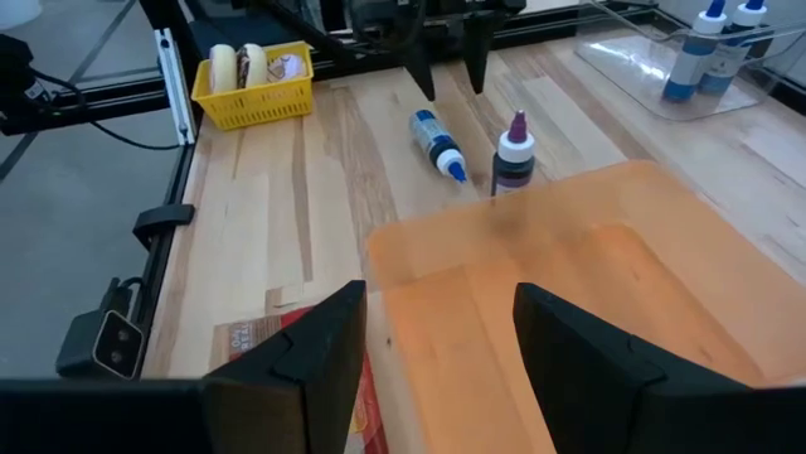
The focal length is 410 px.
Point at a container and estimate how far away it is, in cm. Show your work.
Position in the image: (242, 107)
Edges: (193, 99), (312, 75)
Size in the image = √((312 - 193)² + (99 - 75)²) = 121 px
Real size ≈ 15.0 cm
Depth = focal length · real size / size in the image = 410 · 15.0 / 121 = 50.8 cm
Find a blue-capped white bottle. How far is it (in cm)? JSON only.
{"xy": [693, 62], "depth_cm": 48.1}
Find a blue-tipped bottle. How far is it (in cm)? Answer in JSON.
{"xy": [748, 24], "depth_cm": 45.0}
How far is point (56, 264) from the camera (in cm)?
160.5
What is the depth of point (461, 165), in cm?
43.0
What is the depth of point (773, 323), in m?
0.278
